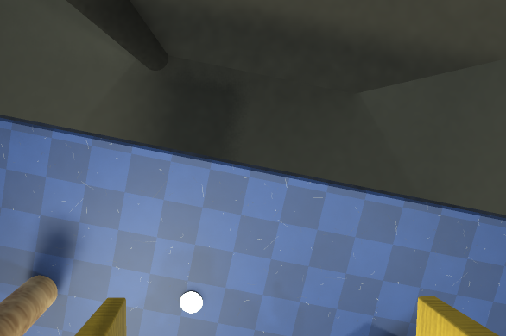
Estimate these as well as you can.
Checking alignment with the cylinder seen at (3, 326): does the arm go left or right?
left
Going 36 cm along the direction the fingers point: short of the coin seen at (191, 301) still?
no
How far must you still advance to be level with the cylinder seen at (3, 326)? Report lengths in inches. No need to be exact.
approx. 5 in
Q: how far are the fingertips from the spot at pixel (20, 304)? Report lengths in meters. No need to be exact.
approx. 0.21 m
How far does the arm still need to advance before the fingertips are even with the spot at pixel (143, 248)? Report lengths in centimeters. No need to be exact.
approx. 18 cm
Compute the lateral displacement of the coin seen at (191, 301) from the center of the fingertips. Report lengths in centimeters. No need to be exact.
3 cm to the left
